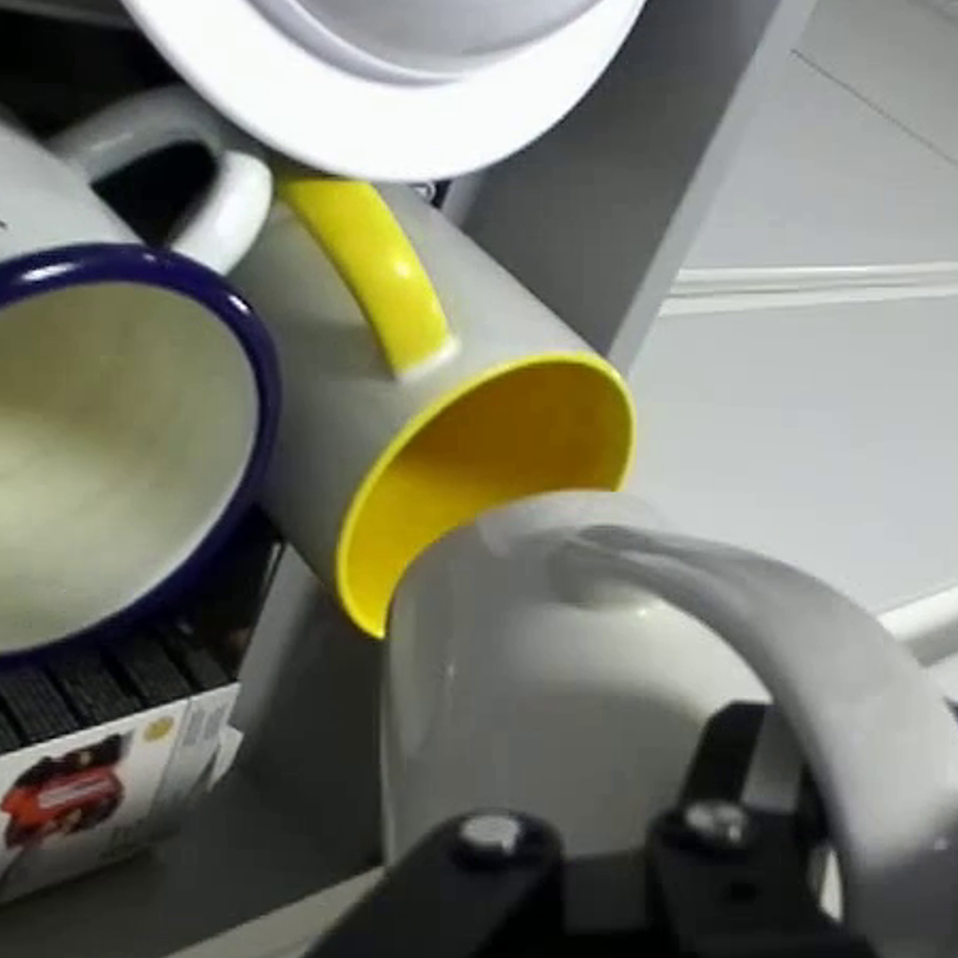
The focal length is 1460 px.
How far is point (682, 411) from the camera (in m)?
0.518
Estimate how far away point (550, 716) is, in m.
0.181
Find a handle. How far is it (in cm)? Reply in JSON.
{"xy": [365, 243], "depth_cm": 28.4}
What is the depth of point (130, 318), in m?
0.268
